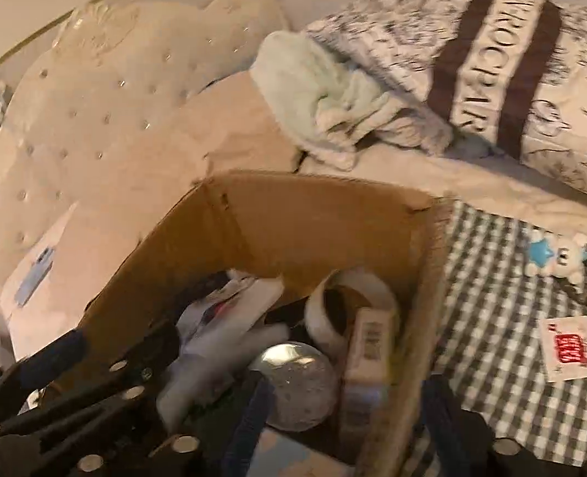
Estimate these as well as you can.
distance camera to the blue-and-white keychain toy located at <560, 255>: 26.1 cm
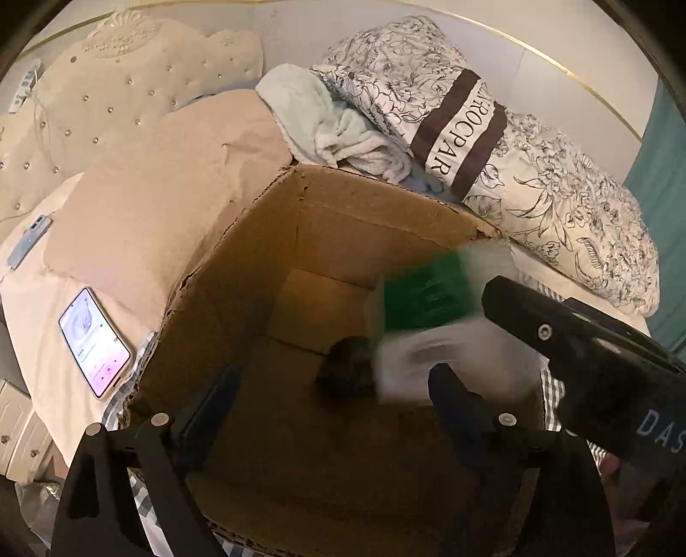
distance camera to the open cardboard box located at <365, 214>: 25.3 cm
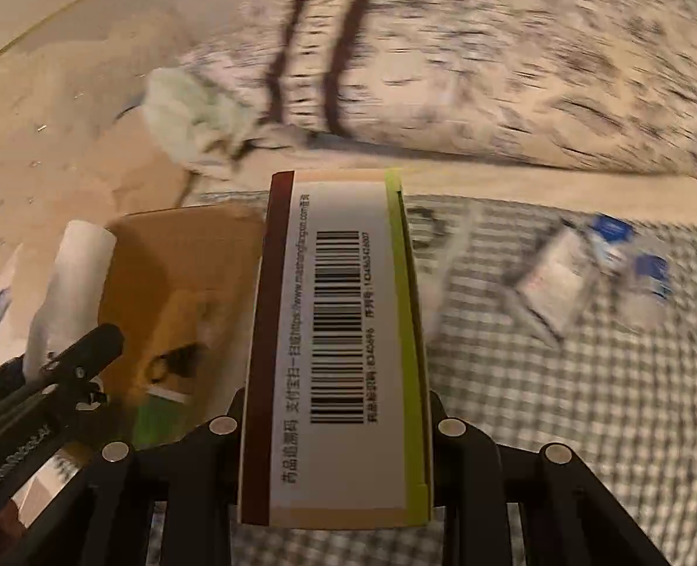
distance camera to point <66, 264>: 15.2 cm
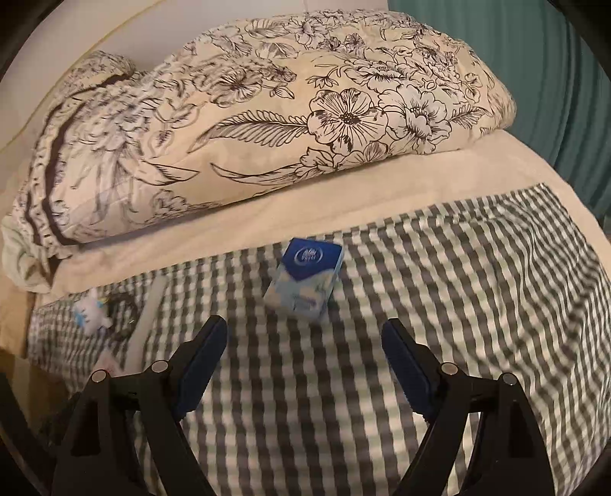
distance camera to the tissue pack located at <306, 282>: 19.8 cm
